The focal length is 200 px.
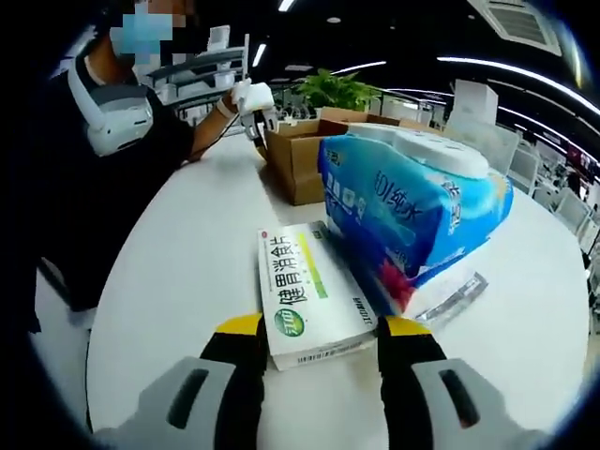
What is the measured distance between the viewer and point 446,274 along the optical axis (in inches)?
6.46

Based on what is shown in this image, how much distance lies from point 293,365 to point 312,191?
8.54 inches

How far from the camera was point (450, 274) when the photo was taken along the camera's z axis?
164mm

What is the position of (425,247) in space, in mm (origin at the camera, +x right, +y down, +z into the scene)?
(44, 8, 70)

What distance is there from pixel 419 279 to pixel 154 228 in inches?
12.96

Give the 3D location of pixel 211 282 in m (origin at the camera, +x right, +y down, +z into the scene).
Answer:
(-0.095, 0.049, 0.158)

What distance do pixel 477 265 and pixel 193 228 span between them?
35.8cm

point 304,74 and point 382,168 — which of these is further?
point 304,74

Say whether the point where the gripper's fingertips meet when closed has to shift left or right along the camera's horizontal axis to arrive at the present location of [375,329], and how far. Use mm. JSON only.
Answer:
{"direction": "right", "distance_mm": 21}

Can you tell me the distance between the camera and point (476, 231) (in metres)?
0.077

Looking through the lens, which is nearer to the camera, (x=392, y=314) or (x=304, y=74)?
(x=392, y=314)

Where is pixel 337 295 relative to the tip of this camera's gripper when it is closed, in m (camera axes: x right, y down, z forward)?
(0.002, -0.016, -0.016)

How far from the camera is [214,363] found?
0.056 metres

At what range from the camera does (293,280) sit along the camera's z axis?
121mm

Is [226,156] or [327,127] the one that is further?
[226,156]

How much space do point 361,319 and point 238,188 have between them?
0.302m

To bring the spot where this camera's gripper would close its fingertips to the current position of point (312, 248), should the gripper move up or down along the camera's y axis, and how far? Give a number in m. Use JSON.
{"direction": "up", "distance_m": 0.040}

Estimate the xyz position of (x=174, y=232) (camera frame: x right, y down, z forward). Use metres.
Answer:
(-0.190, 0.006, 0.218)

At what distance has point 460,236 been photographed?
0.072 metres

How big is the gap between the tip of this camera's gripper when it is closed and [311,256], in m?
0.040

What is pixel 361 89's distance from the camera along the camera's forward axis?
2.392 feet

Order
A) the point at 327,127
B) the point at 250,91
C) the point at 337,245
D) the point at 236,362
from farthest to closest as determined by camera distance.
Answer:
the point at 327,127 → the point at 250,91 → the point at 337,245 → the point at 236,362

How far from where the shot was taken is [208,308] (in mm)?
135

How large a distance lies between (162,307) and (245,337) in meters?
0.116

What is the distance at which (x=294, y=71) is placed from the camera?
4.204 m

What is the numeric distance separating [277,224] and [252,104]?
0.283m

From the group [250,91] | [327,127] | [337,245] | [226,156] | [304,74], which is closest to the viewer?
[337,245]
